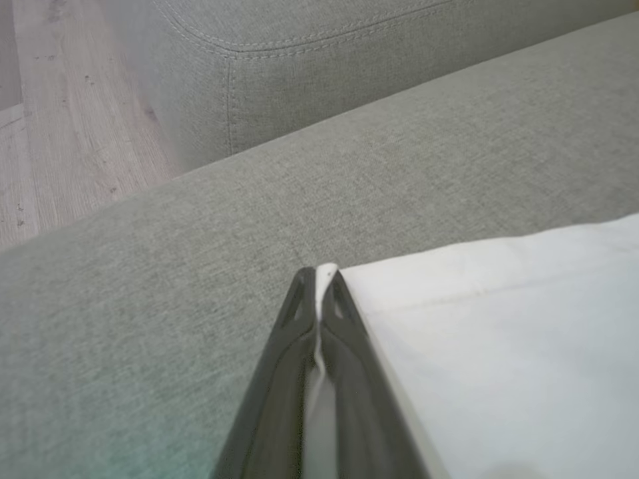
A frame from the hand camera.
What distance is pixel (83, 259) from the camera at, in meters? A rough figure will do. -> 0.11 meters from the camera.
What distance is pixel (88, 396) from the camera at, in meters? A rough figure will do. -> 0.08 meters from the camera.
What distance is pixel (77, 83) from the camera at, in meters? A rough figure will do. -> 0.71 meters from the camera.
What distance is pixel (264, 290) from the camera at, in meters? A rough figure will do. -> 0.10 meters from the camera.
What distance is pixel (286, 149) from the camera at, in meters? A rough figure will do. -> 0.14 meters from the camera.
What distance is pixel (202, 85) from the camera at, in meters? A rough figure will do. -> 0.24 meters from the camera.
